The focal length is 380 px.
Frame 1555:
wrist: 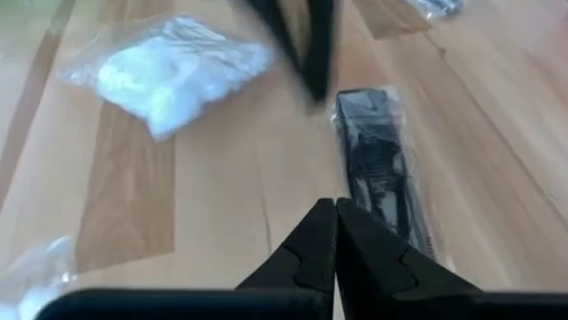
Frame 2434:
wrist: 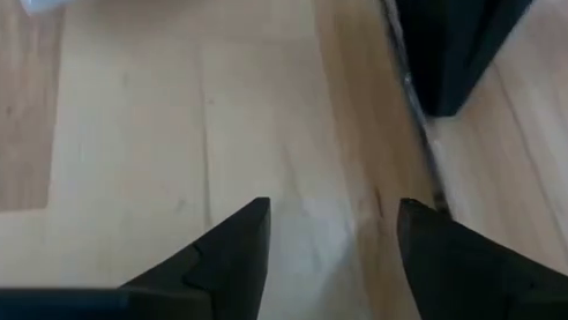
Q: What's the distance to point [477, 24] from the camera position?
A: Roughly 115 millimeters
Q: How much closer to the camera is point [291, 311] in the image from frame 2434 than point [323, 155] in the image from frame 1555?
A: 83 millimeters
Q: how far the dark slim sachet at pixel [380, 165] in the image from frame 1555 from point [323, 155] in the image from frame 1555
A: Roughly 29 millimeters
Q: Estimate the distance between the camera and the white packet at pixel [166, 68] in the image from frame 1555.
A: Roughly 203 millimeters
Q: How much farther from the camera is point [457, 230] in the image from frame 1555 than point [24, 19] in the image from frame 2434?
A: 32 millimeters
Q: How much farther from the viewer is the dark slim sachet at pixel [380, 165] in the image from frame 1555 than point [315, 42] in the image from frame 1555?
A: Roughly 52 millimeters
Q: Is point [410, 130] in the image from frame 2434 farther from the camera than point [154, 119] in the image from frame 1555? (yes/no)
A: No
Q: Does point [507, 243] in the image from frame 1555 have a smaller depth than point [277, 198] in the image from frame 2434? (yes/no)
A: No
